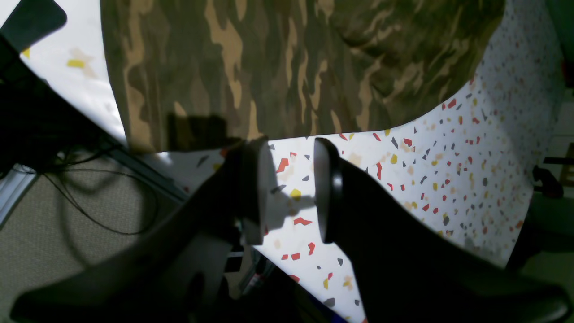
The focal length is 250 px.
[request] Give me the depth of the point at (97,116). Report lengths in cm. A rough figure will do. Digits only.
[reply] 17
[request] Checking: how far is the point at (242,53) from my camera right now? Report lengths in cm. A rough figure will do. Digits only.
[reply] 21
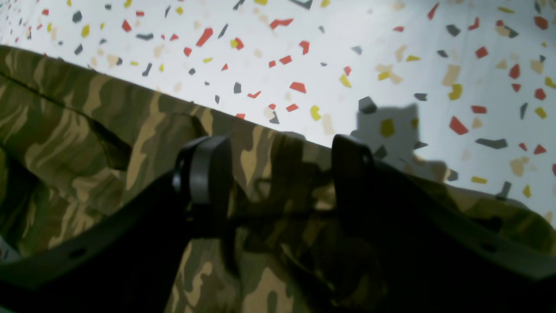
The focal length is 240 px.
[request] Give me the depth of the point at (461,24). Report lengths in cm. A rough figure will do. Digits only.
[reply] 19
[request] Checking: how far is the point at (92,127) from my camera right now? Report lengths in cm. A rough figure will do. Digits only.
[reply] 22
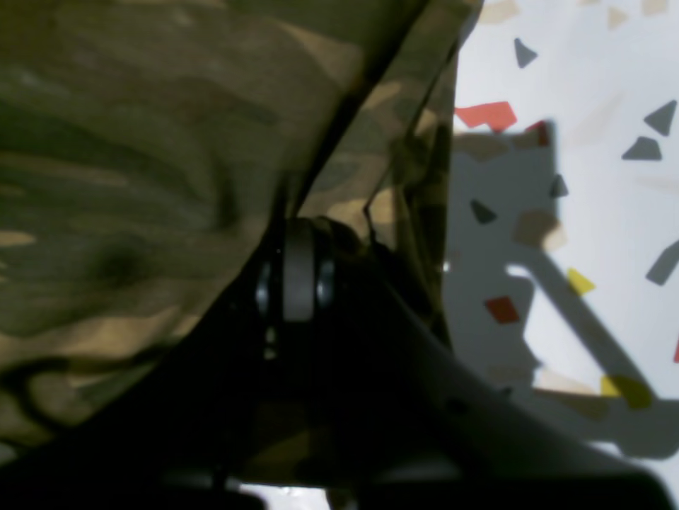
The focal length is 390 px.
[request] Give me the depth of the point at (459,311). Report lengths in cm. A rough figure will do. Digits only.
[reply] 12
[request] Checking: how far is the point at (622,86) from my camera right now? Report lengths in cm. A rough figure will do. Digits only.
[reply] 11
